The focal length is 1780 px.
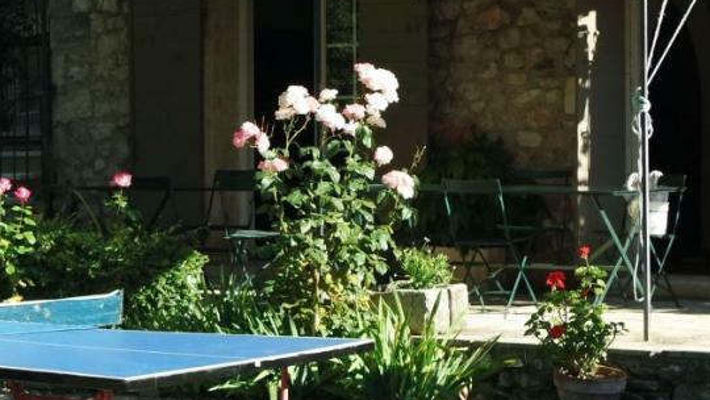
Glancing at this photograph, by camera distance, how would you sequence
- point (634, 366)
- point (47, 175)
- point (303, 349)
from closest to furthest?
point (303, 349), point (634, 366), point (47, 175)

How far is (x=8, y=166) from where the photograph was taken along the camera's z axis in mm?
14025

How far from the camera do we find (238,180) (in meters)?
11.2

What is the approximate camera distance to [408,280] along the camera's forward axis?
31.2 ft

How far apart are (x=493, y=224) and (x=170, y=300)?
108 inches

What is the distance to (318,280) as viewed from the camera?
896cm

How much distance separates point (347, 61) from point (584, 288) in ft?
15.6

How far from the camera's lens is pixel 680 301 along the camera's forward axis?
1074 cm

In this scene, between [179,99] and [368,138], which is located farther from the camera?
[179,99]

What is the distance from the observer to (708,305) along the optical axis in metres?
10.5

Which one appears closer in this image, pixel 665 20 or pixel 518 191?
pixel 518 191

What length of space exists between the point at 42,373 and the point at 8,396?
455 centimetres

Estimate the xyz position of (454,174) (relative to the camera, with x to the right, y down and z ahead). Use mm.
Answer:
(636, -167, 11606)

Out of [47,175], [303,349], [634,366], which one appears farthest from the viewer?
[47,175]

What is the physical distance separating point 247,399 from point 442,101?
3.79 metres

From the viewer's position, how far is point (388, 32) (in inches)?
475

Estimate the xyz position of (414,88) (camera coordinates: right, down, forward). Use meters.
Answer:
(0.40, -0.74, 11.97)

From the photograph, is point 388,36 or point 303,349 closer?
point 303,349

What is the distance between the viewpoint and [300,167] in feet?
29.9

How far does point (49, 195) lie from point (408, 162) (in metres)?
2.39

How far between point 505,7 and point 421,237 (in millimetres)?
1638

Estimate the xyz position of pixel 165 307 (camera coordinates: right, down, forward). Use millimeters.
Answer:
(-1005, 569, 9426)

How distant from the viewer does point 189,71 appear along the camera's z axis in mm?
12885
